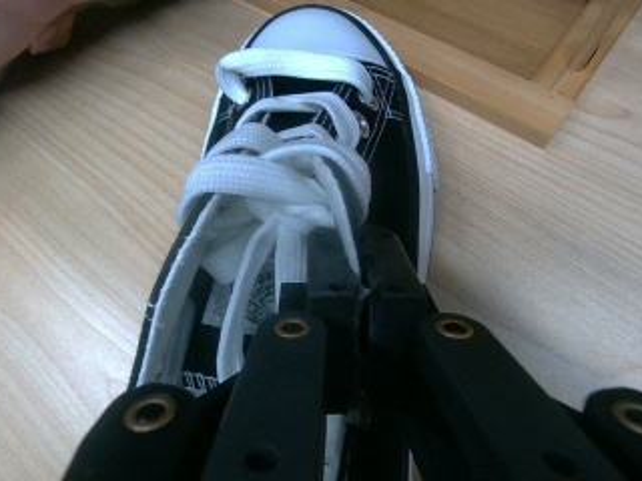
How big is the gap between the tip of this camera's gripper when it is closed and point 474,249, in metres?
0.087

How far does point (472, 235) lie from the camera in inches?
7.10

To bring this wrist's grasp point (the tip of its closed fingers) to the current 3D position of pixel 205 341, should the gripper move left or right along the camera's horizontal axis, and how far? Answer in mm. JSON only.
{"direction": "left", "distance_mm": 40}

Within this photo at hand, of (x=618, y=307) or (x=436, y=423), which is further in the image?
(x=618, y=307)

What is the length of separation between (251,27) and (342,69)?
10.6cm

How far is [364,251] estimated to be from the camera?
0.318 feet

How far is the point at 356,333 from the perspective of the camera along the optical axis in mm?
82

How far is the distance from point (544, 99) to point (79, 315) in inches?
8.66

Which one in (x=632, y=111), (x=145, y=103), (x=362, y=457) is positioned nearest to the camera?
(x=362, y=457)

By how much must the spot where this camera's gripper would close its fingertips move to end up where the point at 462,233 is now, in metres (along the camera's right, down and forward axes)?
(0.053, -0.009, 0.068)

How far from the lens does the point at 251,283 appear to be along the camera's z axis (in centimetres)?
12.5

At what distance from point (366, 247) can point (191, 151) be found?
13.9 centimetres

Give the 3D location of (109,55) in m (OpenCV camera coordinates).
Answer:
(-0.118, -0.103, 0.237)

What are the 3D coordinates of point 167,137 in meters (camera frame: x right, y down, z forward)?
(-0.076, -0.051, 0.212)

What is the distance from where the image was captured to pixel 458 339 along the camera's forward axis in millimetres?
71

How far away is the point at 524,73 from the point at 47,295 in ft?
0.776

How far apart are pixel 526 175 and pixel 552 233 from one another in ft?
0.090

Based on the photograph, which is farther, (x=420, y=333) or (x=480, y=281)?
(x=480, y=281)

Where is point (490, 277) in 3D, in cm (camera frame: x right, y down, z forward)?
(6.6, 1.5, 17.4)

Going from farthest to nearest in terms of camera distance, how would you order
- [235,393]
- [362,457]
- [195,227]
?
[195,227] > [362,457] > [235,393]

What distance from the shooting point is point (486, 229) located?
7.11 inches

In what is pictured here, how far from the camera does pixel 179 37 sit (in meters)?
0.236

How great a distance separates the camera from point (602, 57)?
0.645 ft

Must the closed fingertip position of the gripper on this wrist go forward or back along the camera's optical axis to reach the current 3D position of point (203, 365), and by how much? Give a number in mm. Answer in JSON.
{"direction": "forward", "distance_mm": 21}

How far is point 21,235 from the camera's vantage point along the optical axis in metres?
0.200

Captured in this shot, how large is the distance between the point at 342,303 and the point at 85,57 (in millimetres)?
239

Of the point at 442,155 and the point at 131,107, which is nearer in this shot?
the point at 442,155
